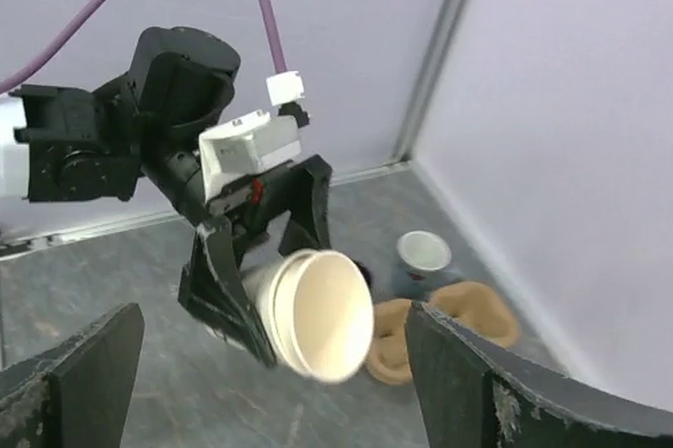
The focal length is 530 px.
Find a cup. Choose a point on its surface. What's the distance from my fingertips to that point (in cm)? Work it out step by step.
Where the fingertips would meet: pixel (274, 317), depth ~ 14.9 cm
Cup: pixel (422, 268), depth ~ 69.6 cm
Ahead = object depth - fingertip depth = 69.6 - 14.9 = 54.7 cm
Right of the fingertips ~ 18.9 cm
Down from the fingertips ~ 1.2 cm
Total distance = sqrt(ahead**2 + right**2 + down**2) = sqrt(54.7**2 + 18.9**2 + 1.2**2) = 57.9 cm
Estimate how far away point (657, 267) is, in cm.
60.5
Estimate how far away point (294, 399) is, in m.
0.651
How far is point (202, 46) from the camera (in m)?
0.356
